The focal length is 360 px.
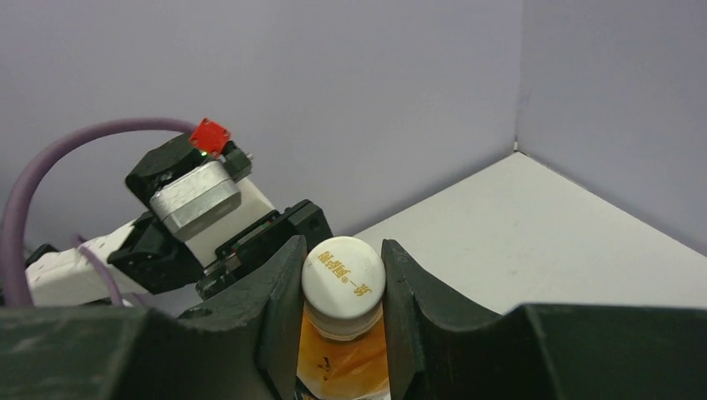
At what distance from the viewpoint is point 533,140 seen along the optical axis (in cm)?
90.6

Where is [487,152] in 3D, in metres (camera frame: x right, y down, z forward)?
(0.354, -0.121, 0.937)

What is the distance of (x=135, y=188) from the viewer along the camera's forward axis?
0.933 ft

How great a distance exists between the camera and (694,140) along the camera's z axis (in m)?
0.58

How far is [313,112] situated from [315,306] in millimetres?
585

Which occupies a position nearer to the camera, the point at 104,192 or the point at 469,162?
the point at 104,192

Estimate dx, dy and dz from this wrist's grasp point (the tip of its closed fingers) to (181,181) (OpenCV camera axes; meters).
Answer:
(-0.090, -0.028, 0.049)

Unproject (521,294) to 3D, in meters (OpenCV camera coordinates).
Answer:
(0.314, 0.175, 0.662)

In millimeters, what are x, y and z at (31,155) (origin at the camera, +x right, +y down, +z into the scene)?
(-464, -64, 519)

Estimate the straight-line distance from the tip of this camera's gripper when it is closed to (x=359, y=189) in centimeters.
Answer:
66.9

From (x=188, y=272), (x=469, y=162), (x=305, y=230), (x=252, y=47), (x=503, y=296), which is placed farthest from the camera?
(x=469, y=162)

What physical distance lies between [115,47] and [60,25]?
2.38 inches

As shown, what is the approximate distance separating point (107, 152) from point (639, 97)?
890 mm

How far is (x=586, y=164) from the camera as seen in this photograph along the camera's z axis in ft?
2.60

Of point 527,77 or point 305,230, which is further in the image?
point 527,77

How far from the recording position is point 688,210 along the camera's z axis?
2.086 ft

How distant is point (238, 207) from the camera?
237mm

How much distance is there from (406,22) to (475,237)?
45.9 cm

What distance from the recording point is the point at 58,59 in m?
0.47

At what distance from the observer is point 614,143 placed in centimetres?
70.6

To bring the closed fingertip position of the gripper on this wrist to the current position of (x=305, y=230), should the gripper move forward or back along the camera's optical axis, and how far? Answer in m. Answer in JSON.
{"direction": "forward", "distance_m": 0.089}

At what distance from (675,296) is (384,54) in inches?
25.51

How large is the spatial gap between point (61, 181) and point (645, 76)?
3.147ft

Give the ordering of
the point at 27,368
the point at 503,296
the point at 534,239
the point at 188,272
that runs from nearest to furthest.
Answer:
the point at 27,368 < the point at 188,272 < the point at 503,296 < the point at 534,239

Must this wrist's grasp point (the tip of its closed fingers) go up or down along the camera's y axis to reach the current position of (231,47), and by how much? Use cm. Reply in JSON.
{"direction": "up", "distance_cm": 25.2}

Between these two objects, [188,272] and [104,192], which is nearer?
[188,272]

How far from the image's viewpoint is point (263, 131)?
2.122 feet
